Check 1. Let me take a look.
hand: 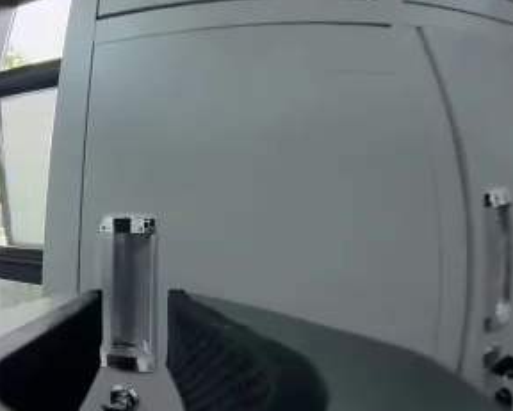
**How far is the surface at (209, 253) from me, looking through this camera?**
The range from the camera to the surface at (209, 253) is 171 mm.

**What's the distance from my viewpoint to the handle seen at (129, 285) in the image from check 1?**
In camera coordinates, the handle seen at (129, 285) in the image from check 1 has a depth of 160 mm.

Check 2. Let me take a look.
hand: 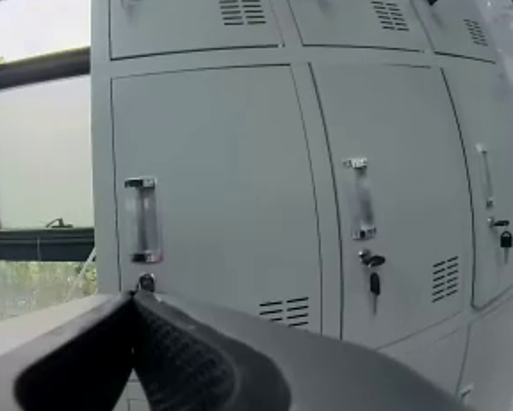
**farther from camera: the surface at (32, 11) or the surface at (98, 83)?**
Given the surface at (32, 11) and the surface at (98, 83), the farther one from the lens is the surface at (32, 11).

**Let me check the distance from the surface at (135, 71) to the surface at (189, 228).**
The segment joining the surface at (135, 71) and the surface at (189, 228) has a length of 224 mm.

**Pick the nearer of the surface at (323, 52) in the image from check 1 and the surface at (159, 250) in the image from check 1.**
Comparing how far the surface at (323, 52) in the image from check 1 and the surface at (159, 250) in the image from check 1 are from the camera, the nearer is the surface at (159, 250) in the image from check 1.

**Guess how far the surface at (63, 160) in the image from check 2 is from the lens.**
The range from the camera to the surface at (63, 160) in the image from check 2 is 960 mm.

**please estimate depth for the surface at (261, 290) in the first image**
The distance from the camera to the surface at (261, 290) in the first image is 175 mm.

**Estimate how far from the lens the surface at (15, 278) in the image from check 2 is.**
Relative to the camera, the surface at (15, 278) in the image from check 2 sits at a depth of 874 mm.

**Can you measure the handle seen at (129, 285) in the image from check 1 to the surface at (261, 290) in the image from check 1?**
Between the handle seen at (129, 285) in the image from check 1 and the surface at (261, 290) in the image from check 1, the distance is 83 mm.

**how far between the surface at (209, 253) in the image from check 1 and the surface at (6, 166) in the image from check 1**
Straight-line distance, the surface at (209, 253) in the image from check 1 to the surface at (6, 166) in the image from check 1: 1266 mm.

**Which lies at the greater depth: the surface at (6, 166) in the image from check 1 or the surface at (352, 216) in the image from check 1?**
Comparing the surface at (6, 166) in the image from check 1 with the surface at (352, 216) in the image from check 1, the object at greater depth is the surface at (6, 166) in the image from check 1.

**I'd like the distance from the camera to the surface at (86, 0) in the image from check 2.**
In camera coordinates, the surface at (86, 0) in the image from check 2 has a depth of 940 mm.

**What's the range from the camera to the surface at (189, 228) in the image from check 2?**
The camera sees the surface at (189, 228) in the image from check 2 at a depth of 328 mm.

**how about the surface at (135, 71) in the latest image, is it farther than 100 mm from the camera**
Yes

